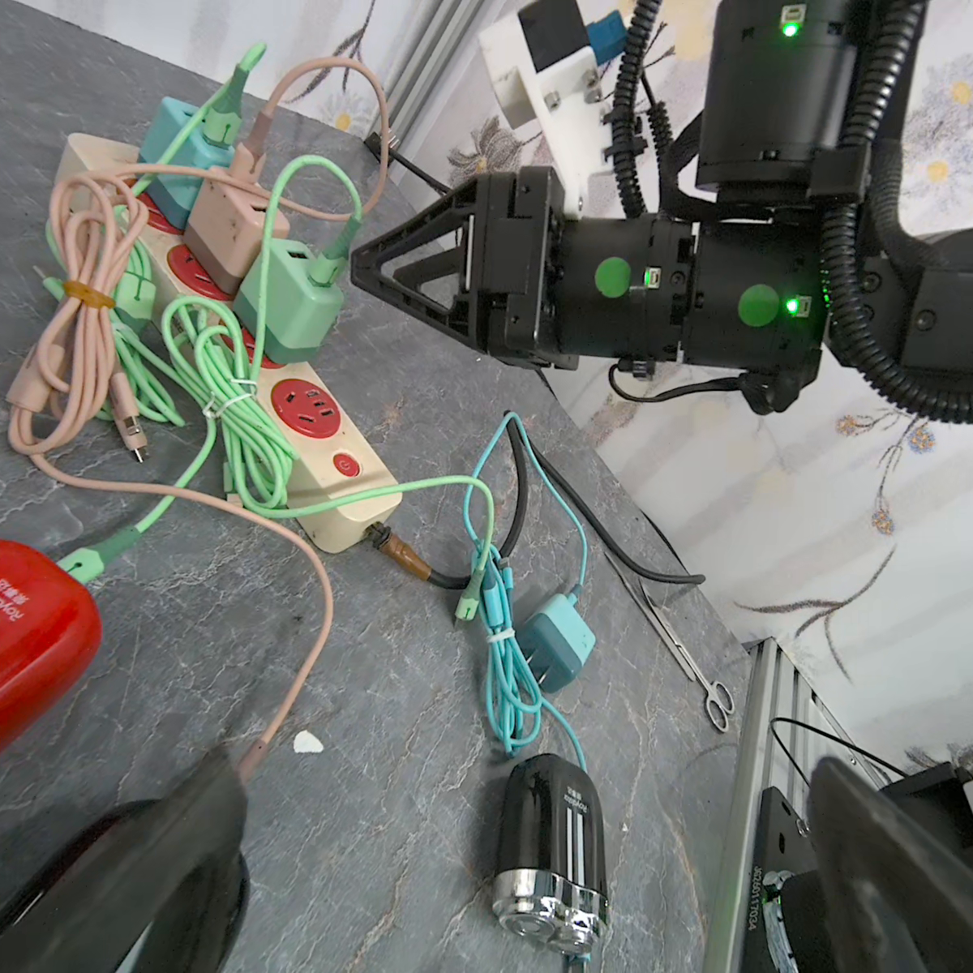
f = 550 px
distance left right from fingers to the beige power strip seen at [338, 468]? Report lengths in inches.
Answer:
3.9 left
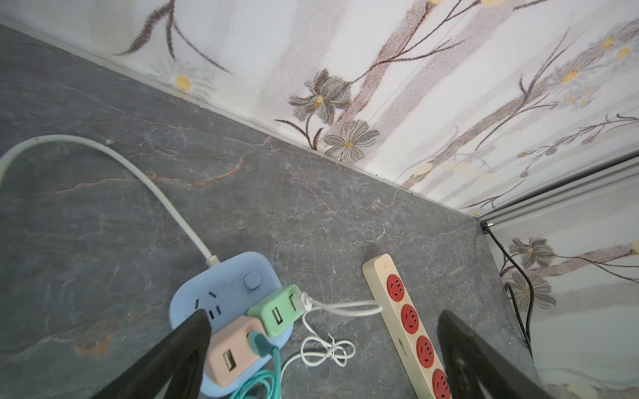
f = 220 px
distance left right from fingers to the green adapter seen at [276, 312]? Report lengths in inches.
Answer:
1.6 left
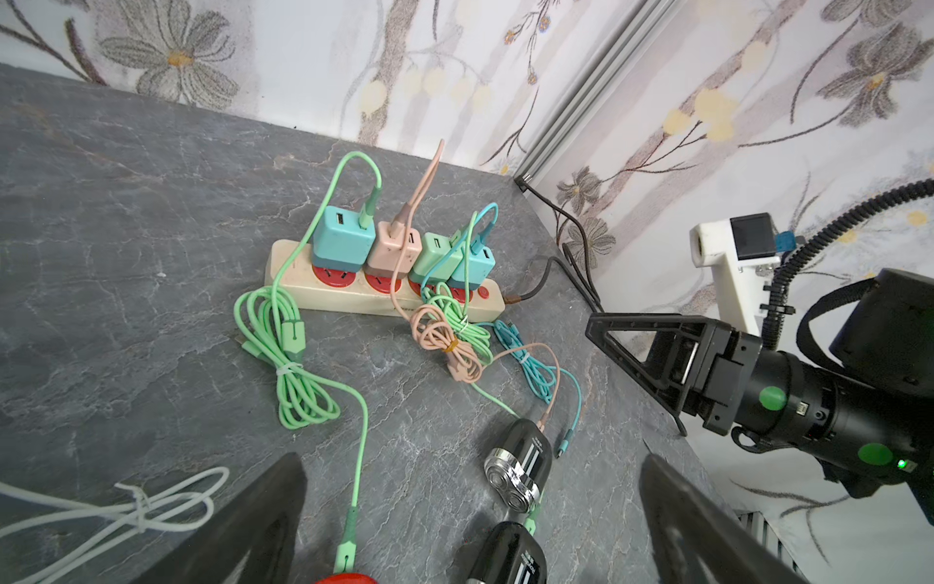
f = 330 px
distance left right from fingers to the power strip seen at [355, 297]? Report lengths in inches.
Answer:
4.2 left
